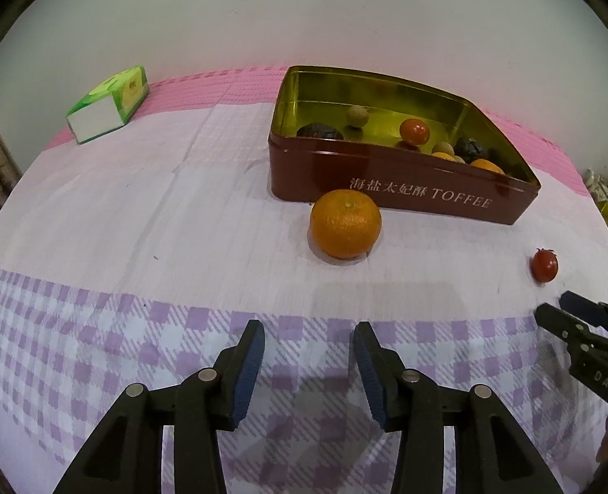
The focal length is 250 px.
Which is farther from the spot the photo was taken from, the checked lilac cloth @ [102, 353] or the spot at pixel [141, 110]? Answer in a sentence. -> Between the spot at pixel [141, 110] and the checked lilac cloth @ [102, 353], the one that lies farther from the camera is the spot at pixel [141, 110].
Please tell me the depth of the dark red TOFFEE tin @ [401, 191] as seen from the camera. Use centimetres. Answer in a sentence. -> In camera coordinates, the dark red TOFFEE tin @ [401, 191] has a depth of 16.0 cm.
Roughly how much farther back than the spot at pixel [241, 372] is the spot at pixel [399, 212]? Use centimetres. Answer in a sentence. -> The depth of the spot at pixel [399, 212] exceeds that of the spot at pixel [241, 372] by 9.6 cm.
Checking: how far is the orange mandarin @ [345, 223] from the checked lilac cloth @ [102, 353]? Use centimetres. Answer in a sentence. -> The straight-line distance between the orange mandarin @ [345, 223] and the checked lilac cloth @ [102, 353] is 16.0 cm.
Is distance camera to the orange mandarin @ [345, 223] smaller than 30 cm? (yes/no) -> yes
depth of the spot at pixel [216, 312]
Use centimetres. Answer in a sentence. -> The spot at pixel [216, 312] is at a depth of 12.5 cm.
